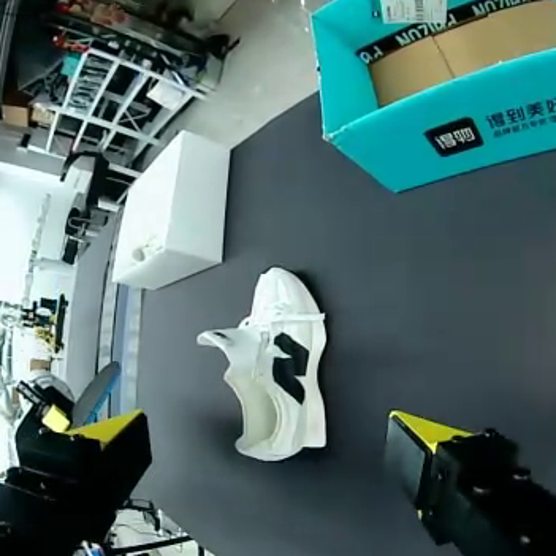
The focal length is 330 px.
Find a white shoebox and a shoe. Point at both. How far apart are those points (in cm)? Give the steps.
White shoebox: at (173, 216), depth ≈ 64.3 cm
Shoe: at (274, 349), depth ≈ 44.5 cm
Gap across the image ≈ 30.9 cm
Depth gap = 64.3 - 44.5 = 19.8 cm
Total distance = √(gap across the image² + depth gap²) = √(30.9² + 19.8²) = 36.7 cm
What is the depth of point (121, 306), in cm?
128.4
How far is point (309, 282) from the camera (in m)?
0.523
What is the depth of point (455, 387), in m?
0.327
